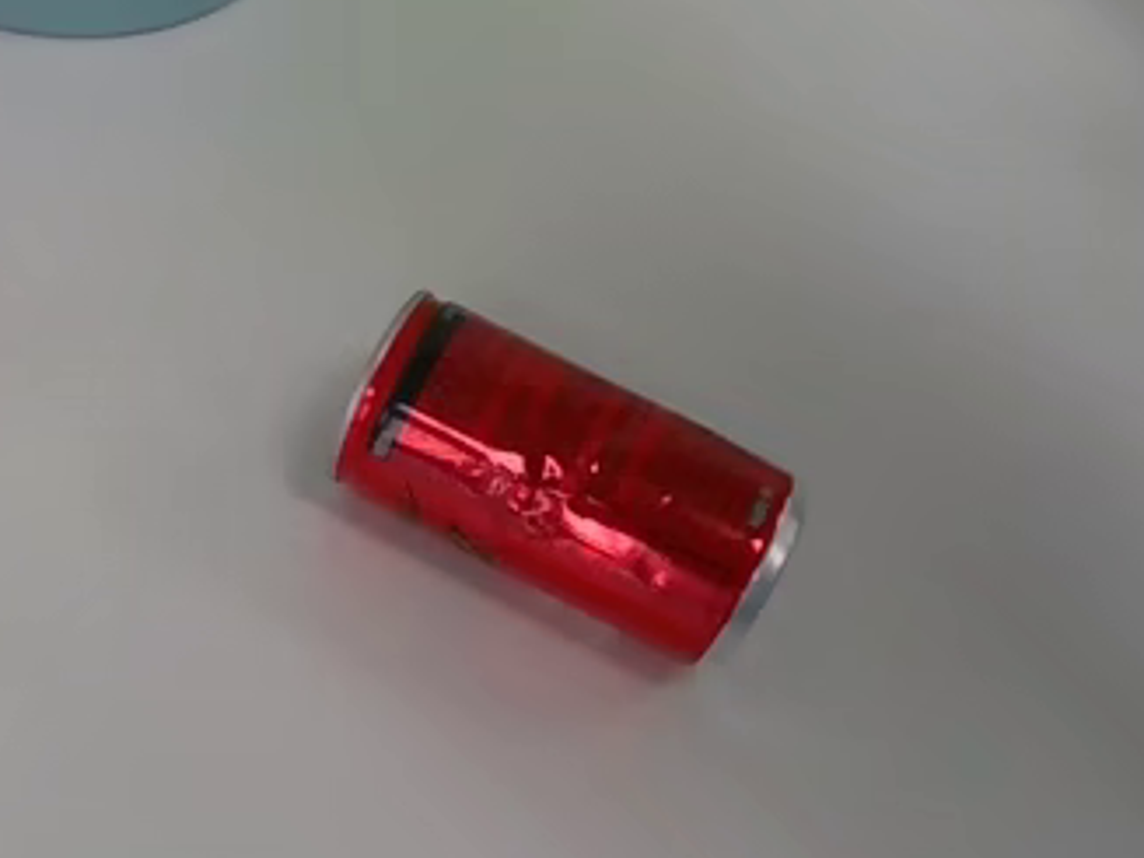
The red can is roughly 4.9 cm across.
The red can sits 31.0 cm from the camera.
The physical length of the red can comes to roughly 10.5 cm.
